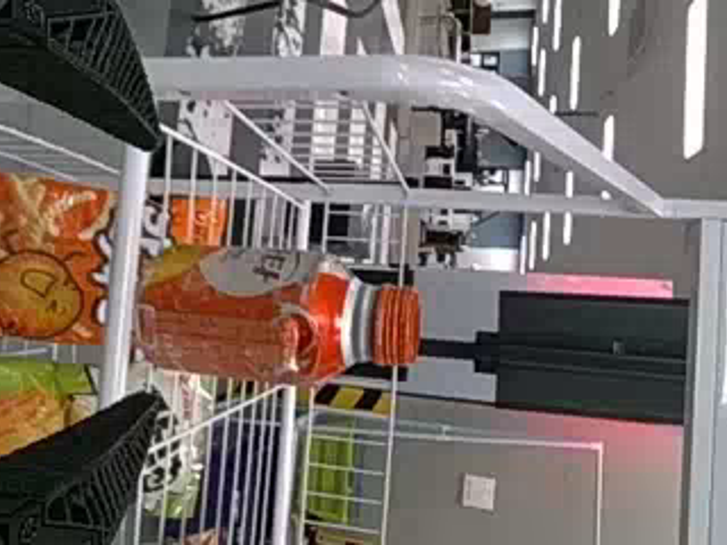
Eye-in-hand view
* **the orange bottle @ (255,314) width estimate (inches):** 2.3
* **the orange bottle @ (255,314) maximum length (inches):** 5.1
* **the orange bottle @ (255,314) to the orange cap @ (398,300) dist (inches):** 2.5
